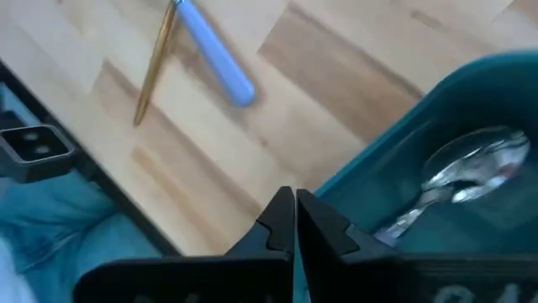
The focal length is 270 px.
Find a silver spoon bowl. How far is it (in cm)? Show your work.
Pixel: (471, 168)
Edge pixels: (432, 154), (459, 202)
Size in the image = √((459 − 432)² + (202 − 154)²) = 55 px
Actual size ≈ 3.1 cm
Depth = focal length × actual size / size in the image = 270 × 3.1 / 55 = 15.2 cm
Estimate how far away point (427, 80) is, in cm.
15.3
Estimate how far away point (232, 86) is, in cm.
18.3
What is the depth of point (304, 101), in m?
0.181
